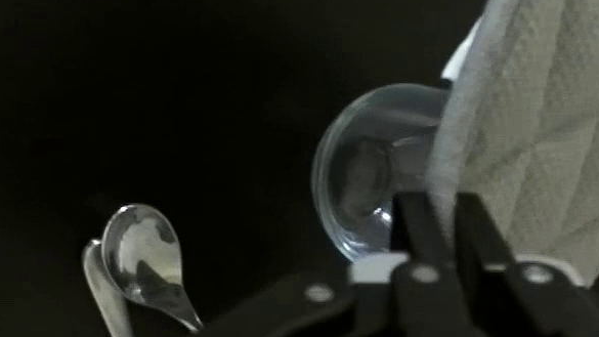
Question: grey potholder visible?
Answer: yes

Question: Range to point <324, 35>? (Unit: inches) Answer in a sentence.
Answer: It's 14.7 in away.

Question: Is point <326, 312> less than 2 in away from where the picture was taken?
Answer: no

